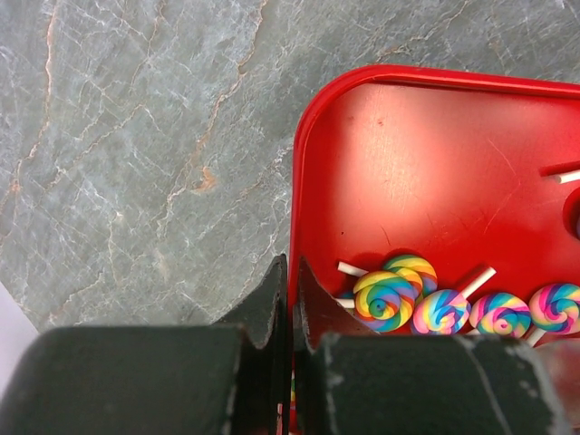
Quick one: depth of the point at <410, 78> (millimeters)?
about 131 mm
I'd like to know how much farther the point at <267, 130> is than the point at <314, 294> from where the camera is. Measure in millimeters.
about 97 mm
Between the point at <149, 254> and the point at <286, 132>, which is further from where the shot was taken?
the point at <149, 254>
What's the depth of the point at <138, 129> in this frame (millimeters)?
about 226 mm
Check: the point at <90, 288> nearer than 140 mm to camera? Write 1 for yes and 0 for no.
0
